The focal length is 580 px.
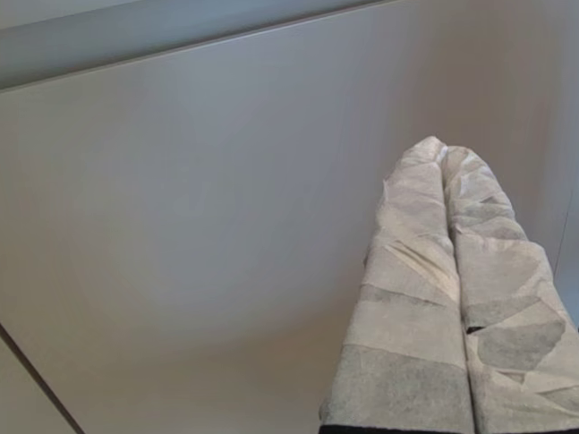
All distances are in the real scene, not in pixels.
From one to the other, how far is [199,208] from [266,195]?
0.044m

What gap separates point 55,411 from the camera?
1.380 ft

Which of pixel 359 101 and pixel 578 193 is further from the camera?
pixel 578 193

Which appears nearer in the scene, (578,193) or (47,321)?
(47,321)

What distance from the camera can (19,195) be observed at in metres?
0.317

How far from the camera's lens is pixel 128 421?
458 mm

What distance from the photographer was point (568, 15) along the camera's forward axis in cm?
40.8

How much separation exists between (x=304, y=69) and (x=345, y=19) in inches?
1.50

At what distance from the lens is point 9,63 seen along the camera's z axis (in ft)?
0.949

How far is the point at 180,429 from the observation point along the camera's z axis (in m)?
0.493

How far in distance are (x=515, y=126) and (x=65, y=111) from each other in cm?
33.3

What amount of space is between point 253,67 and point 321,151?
0.080 m

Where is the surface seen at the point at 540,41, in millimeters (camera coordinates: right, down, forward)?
(190, -134, 412)

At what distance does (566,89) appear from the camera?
458 mm

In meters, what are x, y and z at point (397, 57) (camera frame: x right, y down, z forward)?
(0.070, -0.103, 0.366)

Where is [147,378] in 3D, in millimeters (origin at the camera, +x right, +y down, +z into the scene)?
(-98, 115, 440)

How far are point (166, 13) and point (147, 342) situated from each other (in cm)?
22.2

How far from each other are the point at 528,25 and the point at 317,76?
173 millimetres

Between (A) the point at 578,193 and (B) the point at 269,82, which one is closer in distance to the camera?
(B) the point at 269,82

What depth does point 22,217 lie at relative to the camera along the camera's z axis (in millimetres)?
325

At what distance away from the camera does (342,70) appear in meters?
0.354
